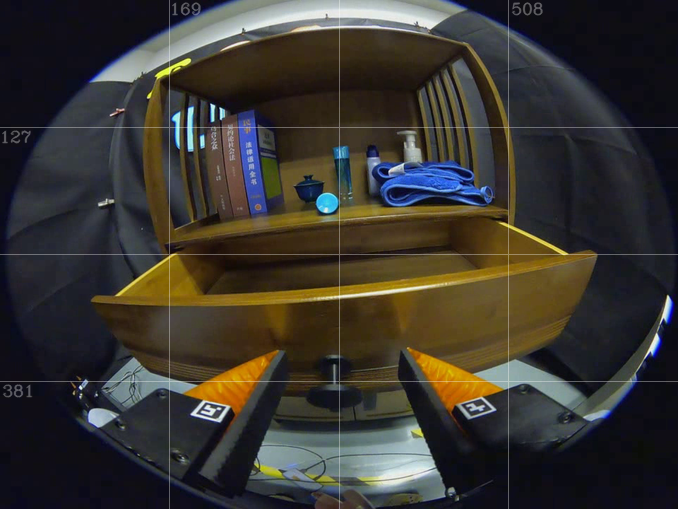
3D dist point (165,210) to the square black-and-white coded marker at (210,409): 36.2 cm
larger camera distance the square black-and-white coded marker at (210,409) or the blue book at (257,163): the blue book
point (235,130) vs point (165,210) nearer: point (165,210)
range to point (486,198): 29.2 cm
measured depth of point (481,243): 33.1 cm
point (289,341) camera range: 14.5 cm
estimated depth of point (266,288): 37.0 cm
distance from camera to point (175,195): 89.2 cm
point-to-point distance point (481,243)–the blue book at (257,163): 45.6 cm
